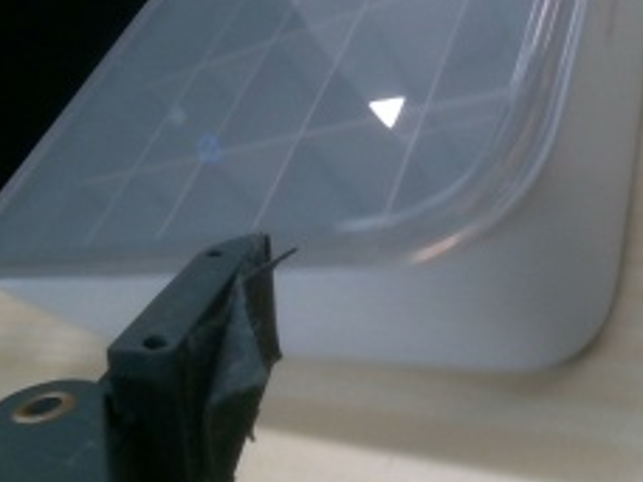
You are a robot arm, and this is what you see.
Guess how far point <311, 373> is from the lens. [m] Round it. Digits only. 0.26
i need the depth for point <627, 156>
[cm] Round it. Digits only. 20
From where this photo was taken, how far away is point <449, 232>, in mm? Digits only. 141
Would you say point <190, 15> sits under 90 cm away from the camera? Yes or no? Yes.
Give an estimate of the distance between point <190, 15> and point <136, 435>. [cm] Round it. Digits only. 38
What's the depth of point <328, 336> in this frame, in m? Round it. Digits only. 0.22
